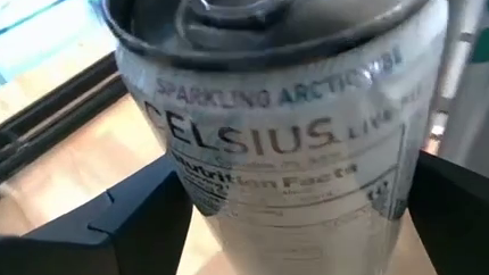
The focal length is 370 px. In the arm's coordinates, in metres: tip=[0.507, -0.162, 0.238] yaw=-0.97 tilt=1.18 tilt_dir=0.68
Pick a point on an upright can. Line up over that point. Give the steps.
Upright can: at (282, 63)
Where the gripper would land: (307, 158)
Error right in the picture ≈ 0.002 m
Error up in the picture ≈ -0.029 m, after correcting for the viewing angle (in raw pixels, the point is above the landing spot)
Picture right, in the arm's axes = (cos(yaw), sin(yaw)) = (cos(-0.97), sin(-0.97)) = (0.565, -0.825)
Picture up, in the arm's axes = (-sin(yaw), cos(yaw)) = (0.825, 0.565)
Move = error right × picture right + error up × picture up = 0.002 × (0.565, -0.825) + (-0.029) × (0.825, 0.565) = (-0.023, -0.018) m
Goal = tip + move = (0.507, -0.162) + (-0.023, -0.018) = (0.484, -0.180) m
Length of the move = √((-0.023)² + (-0.018)²) = 0.029 m
Lined up before moving (within 0.02 m)? 0.029 ≥ 0.02, so no
